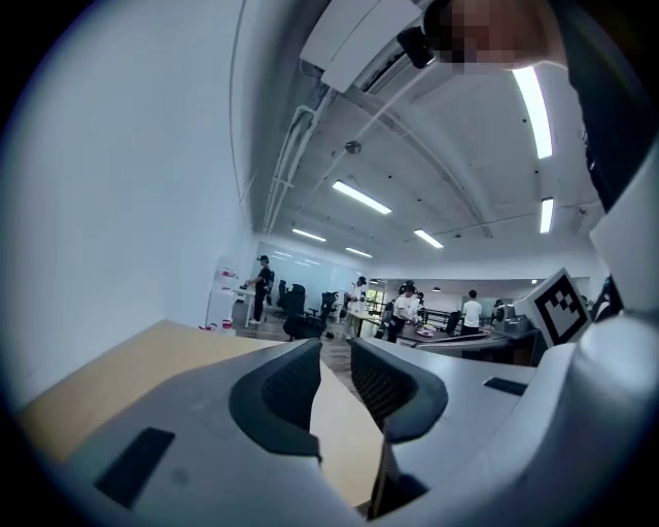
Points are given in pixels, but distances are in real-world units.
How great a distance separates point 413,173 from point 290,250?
3.998 meters

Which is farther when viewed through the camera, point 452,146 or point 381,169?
point 381,169

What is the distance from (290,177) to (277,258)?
3.100m

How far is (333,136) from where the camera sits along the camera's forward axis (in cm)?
213.9

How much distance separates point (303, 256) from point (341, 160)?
3181 mm

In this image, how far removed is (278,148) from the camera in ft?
7.438

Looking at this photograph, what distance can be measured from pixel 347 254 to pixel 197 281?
461.1 cm

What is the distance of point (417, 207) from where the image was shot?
343.4 cm

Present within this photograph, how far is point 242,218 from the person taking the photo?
249.0cm

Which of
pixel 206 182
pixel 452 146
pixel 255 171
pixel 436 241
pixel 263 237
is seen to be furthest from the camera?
pixel 263 237

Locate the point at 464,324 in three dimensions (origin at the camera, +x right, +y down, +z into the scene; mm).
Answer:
(3266, 1503, 2970)

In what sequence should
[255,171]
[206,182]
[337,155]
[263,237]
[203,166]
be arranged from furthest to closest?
[263,237], [337,155], [255,171], [206,182], [203,166]

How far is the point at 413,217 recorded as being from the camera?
391.5cm

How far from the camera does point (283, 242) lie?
494.1cm

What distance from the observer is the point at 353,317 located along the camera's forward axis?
353.9 centimetres

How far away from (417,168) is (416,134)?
0.872 m

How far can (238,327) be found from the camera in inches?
104.94

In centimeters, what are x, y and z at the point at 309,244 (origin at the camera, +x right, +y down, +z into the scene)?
(-73.7, -64.2, 517.7)

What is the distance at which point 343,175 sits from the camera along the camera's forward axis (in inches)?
121.48

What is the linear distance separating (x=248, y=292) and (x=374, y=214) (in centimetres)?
380.8

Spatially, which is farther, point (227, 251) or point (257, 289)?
point (257, 289)

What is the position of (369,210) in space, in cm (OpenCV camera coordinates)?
(106.6, -149.8, 419.5)

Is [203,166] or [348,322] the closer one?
[203,166]
